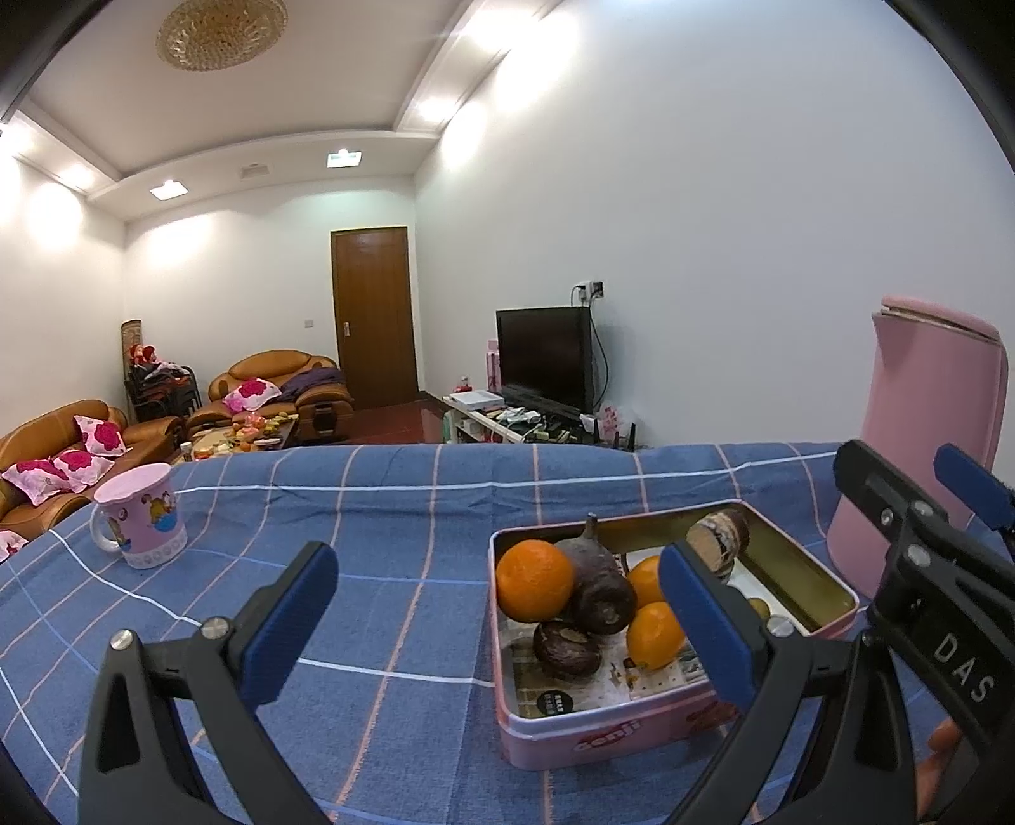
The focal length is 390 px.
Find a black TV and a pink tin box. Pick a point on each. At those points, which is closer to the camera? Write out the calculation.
Black TV: pixel (547, 342), depth ~ 174.8 cm
Pink tin box: pixel (555, 723), depth ~ 11.0 cm
Compare the depths: 11.0 < 174.8
Closer: pink tin box
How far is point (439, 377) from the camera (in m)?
3.933
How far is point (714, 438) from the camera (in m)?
1.168
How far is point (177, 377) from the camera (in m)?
2.899
